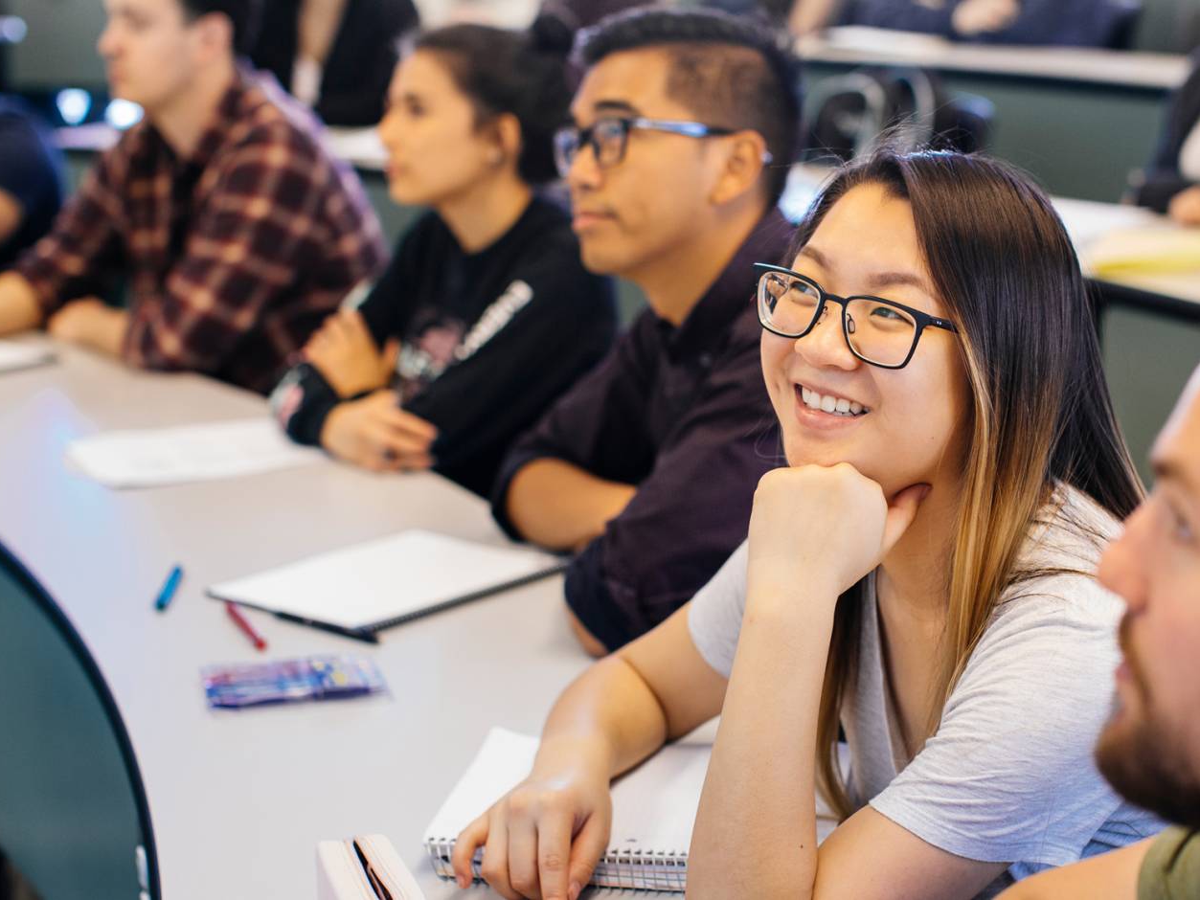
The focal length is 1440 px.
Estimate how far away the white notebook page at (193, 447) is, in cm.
208.2
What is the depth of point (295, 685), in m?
1.38
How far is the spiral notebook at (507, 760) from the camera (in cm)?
116.2
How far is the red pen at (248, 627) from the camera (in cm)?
151.3
